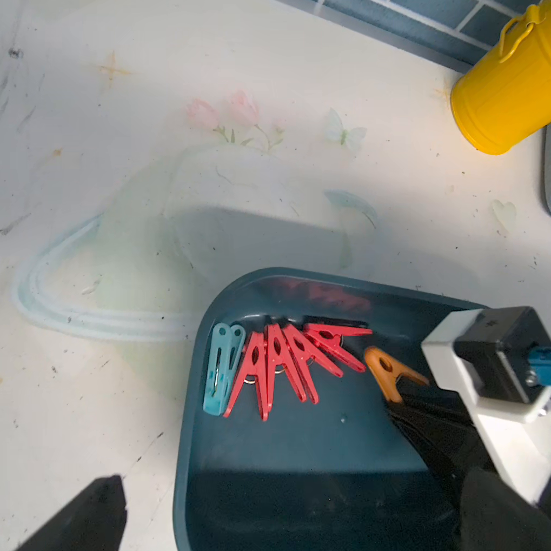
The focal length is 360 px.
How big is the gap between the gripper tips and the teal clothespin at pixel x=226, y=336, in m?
0.146m

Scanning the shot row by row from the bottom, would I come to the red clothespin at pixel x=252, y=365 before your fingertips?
no

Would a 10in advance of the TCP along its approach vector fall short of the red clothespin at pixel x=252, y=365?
no

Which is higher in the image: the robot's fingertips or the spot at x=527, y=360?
the spot at x=527, y=360

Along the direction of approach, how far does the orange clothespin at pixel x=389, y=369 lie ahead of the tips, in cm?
14.4cm

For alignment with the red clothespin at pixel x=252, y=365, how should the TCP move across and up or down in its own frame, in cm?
left: 2.9cm, down: 7.9cm

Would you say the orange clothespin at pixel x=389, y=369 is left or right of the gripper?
right

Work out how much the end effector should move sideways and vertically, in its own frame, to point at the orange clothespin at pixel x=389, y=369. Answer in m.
right: 0.069m, down: 0.093m

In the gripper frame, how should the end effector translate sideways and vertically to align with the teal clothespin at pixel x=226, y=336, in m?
left: 0.043m, down: 0.053m

